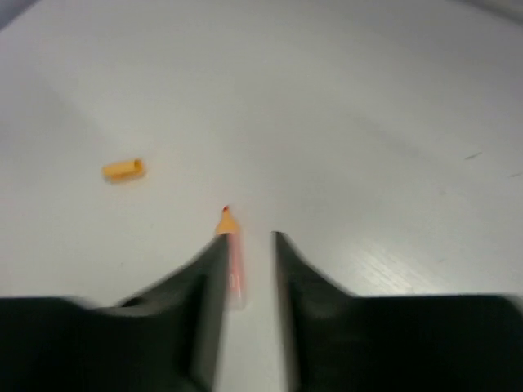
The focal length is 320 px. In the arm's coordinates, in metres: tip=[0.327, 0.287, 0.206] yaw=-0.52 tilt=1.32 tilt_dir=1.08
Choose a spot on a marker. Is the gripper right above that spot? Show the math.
Marker: pixel (227, 226)
Where the gripper would land: (277, 297)
Error right in the picture: about -0.048 m
Error up in the picture: about 0.069 m
Picture right, in the arm's axes = (cos(yaw), sin(yaw)) = (cos(-0.52), sin(-0.52)) = (0.868, -0.497)
Picture up, in the arm's axes = (-sin(yaw), cos(yaw)) = (0.497, 0.868)
Move = error right * picture right + error up * picture up = -0.048 * (0.868, -0.497) + 0.069 * (0.497, 0.868) = (-0.007, 0.084) m
New position = tip + move = (0.327, 0.287) + (-0.007, 0.084) = (0.320, 0.371) m
Length of the move = sqrt((-0.007)^2 + 0.084^2) = 0.084 m
Lined up (within 0.02 m)? 0.084 >= 0.02, so no
